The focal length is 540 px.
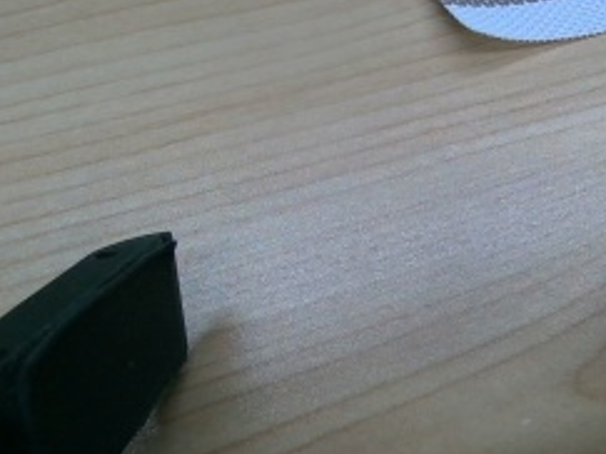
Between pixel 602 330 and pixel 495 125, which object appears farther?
pixel 495 125

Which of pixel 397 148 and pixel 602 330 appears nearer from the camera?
pixel 602 330

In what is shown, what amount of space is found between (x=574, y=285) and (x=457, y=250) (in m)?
0.02

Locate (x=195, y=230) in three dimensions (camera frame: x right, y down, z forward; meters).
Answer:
(-0.021, 0.001, 0.114)

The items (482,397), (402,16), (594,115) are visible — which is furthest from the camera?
(402,16)

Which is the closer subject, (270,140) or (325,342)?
(325,342)

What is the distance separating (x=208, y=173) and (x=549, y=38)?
3.36 inches

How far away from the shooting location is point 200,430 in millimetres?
97

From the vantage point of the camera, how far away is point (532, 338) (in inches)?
3.68

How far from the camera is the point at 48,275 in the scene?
0.377 ft

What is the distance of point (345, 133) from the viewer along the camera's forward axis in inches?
4.70

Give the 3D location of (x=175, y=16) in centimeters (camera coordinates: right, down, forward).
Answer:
(-3.1, -5.3, 14.3)

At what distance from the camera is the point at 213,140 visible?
0.12 metres

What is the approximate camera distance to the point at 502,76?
0.12 metres

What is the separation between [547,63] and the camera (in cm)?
12.0

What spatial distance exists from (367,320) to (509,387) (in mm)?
28

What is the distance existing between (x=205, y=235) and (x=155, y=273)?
3.1 centimetres

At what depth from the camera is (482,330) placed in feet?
0.31

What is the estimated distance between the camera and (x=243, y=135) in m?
0.12

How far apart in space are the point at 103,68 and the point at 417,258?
8.9 centimetres

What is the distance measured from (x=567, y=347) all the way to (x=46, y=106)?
12.5 cm

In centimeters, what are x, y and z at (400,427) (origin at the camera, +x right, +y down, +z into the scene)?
(1.7, 3.4, 9.1)

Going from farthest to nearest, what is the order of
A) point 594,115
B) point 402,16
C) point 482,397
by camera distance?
1. point 402,16
2. point 594,115
3. point 482,397
